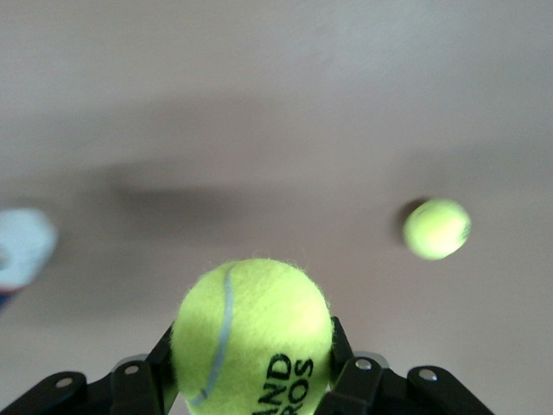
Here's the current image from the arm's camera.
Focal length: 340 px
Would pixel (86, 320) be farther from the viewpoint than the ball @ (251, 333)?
yep
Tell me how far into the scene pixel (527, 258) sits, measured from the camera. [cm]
About 47.4 cm.
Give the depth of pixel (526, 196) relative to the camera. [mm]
That's 438 mm.
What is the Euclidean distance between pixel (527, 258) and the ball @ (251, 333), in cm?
The distance is about 51.7 cm.
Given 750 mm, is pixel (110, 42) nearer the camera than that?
yep
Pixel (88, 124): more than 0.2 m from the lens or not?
yep
